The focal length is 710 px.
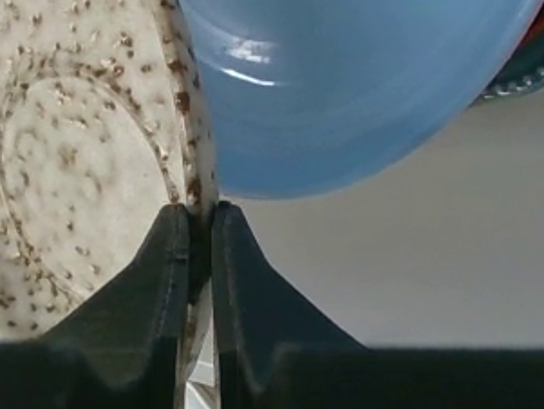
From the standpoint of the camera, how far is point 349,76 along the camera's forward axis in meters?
0.202

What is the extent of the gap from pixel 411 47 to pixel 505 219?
11.0 cm

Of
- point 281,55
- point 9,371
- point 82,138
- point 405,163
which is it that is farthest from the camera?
point 405,163

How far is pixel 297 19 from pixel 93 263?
0.095 metres

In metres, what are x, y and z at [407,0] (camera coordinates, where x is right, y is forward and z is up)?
(0.036, 0.186, 0.054)

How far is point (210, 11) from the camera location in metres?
0.231

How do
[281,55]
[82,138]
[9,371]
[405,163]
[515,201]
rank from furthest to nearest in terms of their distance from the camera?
[405,163], [515,201], [281,55], [82,138], [9,371]

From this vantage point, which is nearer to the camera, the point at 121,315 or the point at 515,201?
the point at 121,315

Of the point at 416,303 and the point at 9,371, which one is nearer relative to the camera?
the point at 9,371

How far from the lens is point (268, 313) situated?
9.0 centimetres

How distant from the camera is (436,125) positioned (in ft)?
0.584

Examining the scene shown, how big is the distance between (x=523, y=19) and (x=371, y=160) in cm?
5.2

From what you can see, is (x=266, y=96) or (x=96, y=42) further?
(x=266, y=96)

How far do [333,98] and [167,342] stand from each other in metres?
0.139

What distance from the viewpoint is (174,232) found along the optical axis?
12.3cm

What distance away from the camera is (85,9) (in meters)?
0.153

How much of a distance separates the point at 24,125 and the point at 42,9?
0.032m

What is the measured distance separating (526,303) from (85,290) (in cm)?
17.3

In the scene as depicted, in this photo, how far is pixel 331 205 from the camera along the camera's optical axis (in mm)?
317

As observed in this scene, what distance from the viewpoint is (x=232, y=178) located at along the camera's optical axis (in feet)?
0.728

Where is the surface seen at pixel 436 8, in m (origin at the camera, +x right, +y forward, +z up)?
(0.041, 0.179, 0.050)

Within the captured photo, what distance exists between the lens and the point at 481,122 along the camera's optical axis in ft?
0.864

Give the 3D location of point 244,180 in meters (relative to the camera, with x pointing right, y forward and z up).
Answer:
(-0.009, 0.219, 0.008)
